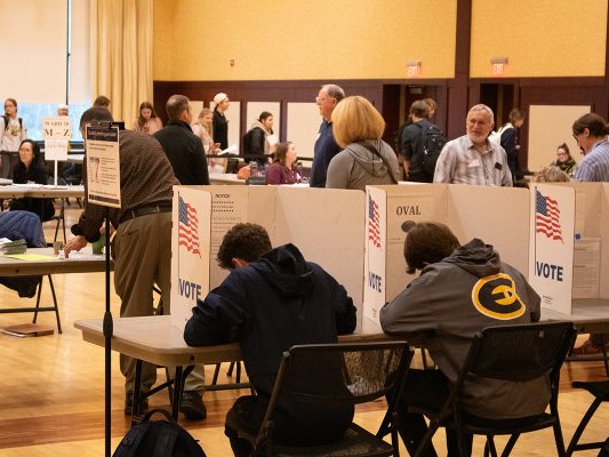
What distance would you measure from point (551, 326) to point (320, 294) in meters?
0.72

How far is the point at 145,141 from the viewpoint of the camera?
738 centimetres

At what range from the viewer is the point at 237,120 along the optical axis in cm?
2721

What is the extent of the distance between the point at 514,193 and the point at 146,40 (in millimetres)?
22410

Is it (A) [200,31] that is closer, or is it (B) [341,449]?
(B) [341,449]

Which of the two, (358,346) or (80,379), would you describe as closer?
(358,346)

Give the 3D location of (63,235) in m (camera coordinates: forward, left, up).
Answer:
(16.95, 2.38, -0.07)

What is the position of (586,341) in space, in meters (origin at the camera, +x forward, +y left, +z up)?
(10.34, -1.70, -0.68)

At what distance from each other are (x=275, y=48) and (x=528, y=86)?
6785 mm

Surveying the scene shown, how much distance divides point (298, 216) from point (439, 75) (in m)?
15.7

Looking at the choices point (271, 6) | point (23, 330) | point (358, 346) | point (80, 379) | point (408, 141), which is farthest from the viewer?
point (271, 6)

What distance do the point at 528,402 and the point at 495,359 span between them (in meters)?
0.29

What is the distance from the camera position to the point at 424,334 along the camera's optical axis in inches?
215

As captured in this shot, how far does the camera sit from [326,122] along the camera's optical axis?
30.6ft

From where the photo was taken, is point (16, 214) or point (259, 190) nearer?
point (259, 190)

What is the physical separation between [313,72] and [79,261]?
1724 centimetres

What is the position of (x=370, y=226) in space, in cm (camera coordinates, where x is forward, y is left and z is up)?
(616, -24, 1)

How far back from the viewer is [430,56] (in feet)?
71.9

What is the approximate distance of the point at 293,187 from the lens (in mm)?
6164

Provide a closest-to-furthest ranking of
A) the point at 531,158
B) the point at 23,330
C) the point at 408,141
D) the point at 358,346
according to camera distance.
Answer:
the point at 358,346, the point at 23,330, the point at 408,141, the point at 531,158

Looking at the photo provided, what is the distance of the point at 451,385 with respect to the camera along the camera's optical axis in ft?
17.8

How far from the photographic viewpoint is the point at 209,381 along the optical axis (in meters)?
8.75

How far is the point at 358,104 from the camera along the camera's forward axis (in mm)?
7872
